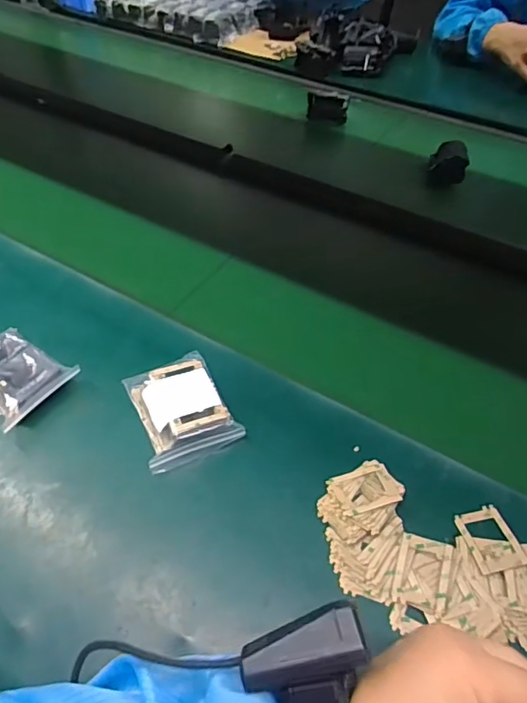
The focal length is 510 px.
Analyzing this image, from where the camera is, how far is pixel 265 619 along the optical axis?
1.265 ft

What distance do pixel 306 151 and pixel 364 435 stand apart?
2.194 feet

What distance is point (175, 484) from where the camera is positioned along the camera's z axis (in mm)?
455

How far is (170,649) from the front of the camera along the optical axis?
0.369 metres

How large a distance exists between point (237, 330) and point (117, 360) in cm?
13.9

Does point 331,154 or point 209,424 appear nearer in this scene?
point 209,424

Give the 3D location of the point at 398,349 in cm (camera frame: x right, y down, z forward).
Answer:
(15.8, 0.0, 60.2)

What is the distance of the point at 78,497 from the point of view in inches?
17.99

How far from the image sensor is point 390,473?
0.457 meters

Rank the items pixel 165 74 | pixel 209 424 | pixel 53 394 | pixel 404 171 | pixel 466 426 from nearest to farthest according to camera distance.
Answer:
pixel 209 424 → pixel 53 394 → pixel 466 426 → pixel 404 171 → pixel 165 74

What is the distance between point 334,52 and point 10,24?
819 mm

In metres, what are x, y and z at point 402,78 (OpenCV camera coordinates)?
(0.287, -0.560, 1.089)

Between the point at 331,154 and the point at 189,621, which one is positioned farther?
the point at 331,154

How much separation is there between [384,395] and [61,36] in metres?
1.222

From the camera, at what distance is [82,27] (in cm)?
124.8

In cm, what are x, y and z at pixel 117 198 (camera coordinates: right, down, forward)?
(-38.4, -39.6, 136.5)

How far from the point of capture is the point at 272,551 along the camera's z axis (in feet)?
1.384

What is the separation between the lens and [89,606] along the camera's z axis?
0.391 m

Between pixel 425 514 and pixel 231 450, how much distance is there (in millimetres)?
181

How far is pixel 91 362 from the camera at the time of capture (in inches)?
21.51

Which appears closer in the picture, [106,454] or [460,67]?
[106,454]

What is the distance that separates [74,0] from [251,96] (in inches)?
19.97

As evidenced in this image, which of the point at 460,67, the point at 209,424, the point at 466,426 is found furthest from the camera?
the point at 460,67
